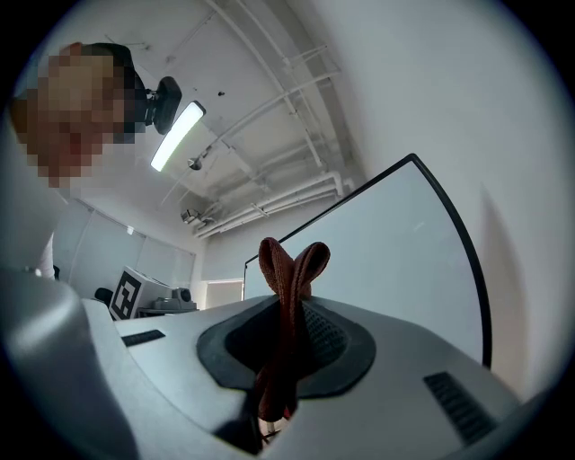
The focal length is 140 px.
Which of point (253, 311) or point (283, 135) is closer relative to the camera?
point (253, 311)

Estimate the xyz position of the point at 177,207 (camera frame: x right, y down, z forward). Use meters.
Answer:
(-2.777, -0.509, 2.778)

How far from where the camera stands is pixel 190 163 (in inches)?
54.86

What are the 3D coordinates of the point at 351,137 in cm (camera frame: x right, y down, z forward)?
(91.4, -132.8, 166.0)

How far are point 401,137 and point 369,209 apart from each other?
654 millimetres

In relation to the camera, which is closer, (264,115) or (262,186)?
(264,115)

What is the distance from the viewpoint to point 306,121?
1.71m

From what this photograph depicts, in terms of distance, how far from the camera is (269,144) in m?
2.10

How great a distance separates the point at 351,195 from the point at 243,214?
2.19 metres

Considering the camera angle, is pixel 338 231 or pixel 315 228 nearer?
pixel 338 231

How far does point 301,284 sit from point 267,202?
2.09m

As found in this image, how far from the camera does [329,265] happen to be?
425 mm

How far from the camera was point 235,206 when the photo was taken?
119.87 inches

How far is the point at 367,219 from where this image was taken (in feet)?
1.18

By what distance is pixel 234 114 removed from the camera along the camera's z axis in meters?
1.63

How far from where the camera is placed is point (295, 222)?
223.1 cm

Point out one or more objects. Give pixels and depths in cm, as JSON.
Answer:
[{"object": "cloth", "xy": [289, 269], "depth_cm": 10.9}]

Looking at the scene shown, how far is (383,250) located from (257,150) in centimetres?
252.6
